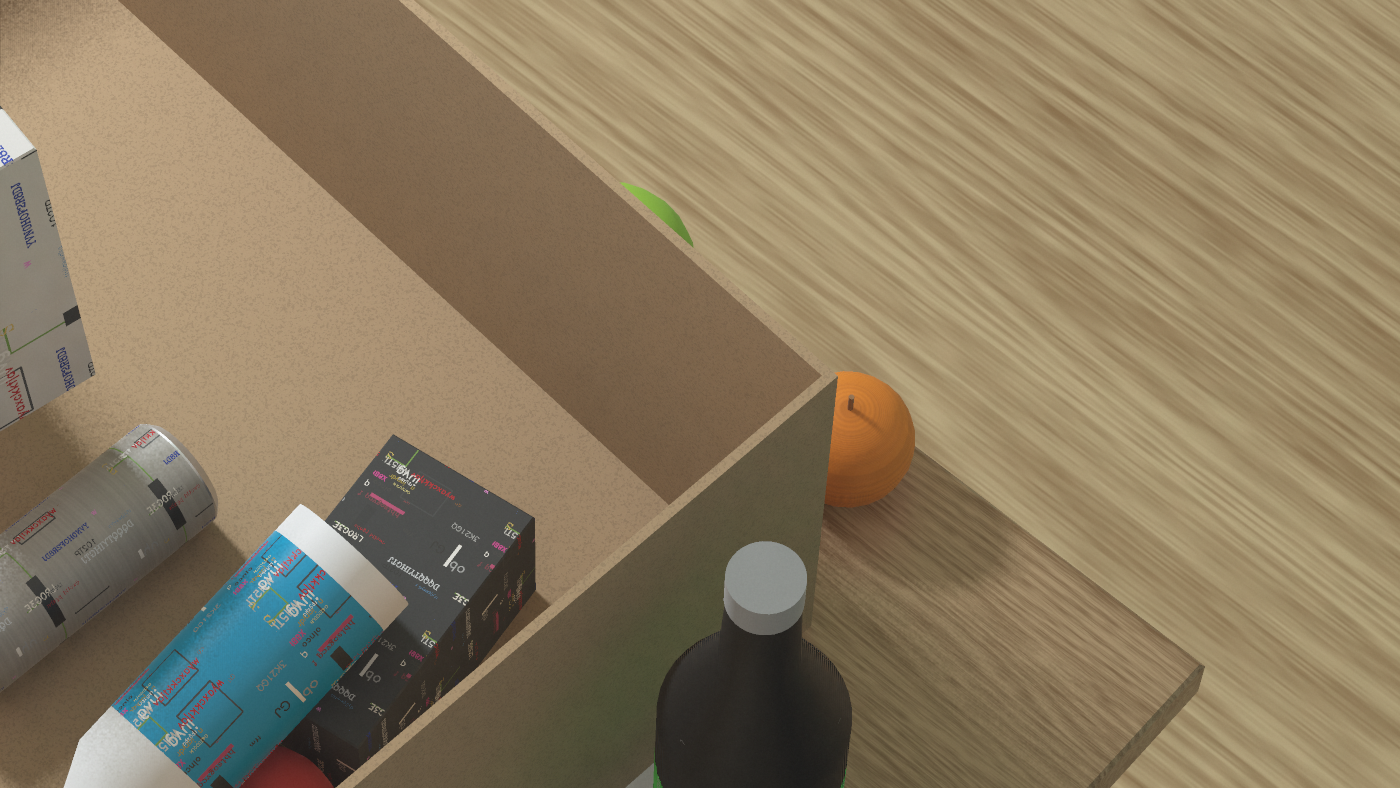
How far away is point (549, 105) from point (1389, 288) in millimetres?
612

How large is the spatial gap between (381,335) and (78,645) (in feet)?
0.66

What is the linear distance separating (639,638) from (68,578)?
0.27m

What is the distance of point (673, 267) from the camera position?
1.79 metres

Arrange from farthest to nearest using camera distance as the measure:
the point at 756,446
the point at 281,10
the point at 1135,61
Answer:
1. the point at 1135,61
2. the point at 281,10
3. the point at 756,446

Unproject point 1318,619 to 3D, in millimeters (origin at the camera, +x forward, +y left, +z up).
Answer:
(2992, -418, -153)

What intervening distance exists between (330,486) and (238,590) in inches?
6.82

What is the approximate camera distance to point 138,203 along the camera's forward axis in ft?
6.68

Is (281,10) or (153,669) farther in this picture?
(281,10)

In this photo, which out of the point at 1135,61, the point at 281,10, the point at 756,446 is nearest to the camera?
the point at 756,446

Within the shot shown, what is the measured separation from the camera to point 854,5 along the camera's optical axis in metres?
3.23

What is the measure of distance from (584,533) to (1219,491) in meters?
1.16

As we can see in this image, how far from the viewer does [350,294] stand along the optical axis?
79.34 inches

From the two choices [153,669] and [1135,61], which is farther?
[1135,61]

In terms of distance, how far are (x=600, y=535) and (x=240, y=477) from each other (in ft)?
0.53

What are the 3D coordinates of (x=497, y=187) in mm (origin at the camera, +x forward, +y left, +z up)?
(1882, 86, 88)

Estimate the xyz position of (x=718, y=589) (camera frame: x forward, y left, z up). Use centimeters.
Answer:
(181.6, -0.8, -8.0)

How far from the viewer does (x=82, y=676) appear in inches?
75.45

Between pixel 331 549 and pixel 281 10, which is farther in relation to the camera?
pixel 281 10

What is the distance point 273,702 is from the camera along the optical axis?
178.9cm

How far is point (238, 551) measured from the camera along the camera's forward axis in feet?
6.39

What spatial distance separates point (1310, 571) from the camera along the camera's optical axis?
9.874 feet

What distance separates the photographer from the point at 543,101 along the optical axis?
125.28 inches
